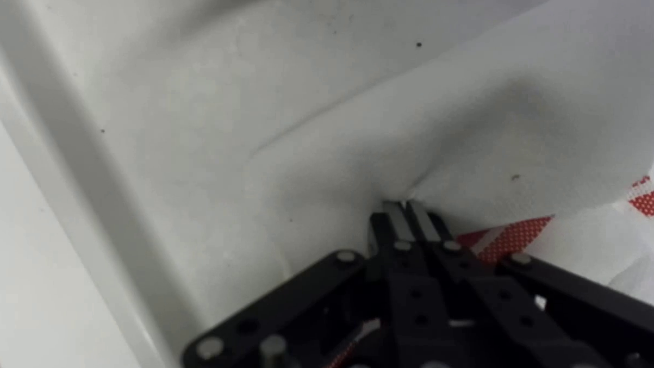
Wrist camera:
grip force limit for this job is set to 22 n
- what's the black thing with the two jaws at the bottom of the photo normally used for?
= gripping and picking things up
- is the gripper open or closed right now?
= closed, or very nearly
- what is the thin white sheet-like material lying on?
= a pale, smooth surface with a raised edge
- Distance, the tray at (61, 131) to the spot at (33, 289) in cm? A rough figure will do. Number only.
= 7
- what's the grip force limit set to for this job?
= the grip force limit is set to 22 n.
